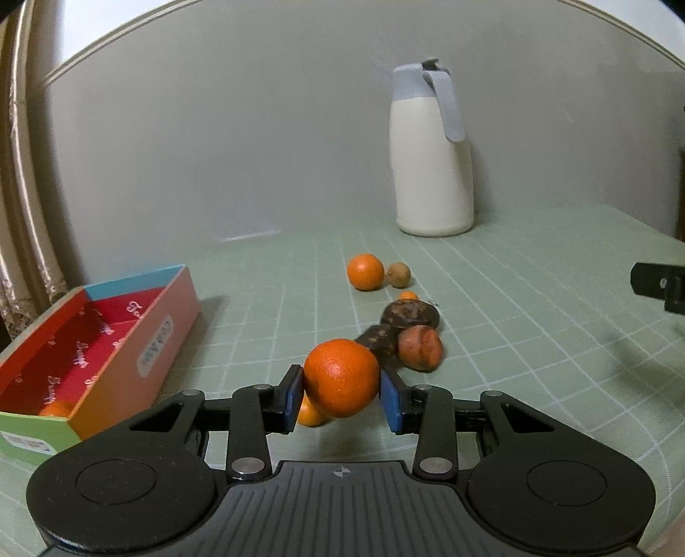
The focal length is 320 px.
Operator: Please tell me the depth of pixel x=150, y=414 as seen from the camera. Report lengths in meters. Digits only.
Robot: 0.079
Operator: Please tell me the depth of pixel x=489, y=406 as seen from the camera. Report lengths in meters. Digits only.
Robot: 0.086
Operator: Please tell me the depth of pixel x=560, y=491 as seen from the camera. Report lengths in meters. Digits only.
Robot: 0.044
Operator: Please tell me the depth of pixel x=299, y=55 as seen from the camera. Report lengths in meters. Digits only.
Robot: 0.455
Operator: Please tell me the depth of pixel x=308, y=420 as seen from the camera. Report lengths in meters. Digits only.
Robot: 0.179
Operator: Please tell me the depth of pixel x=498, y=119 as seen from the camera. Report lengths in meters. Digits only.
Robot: 0.510
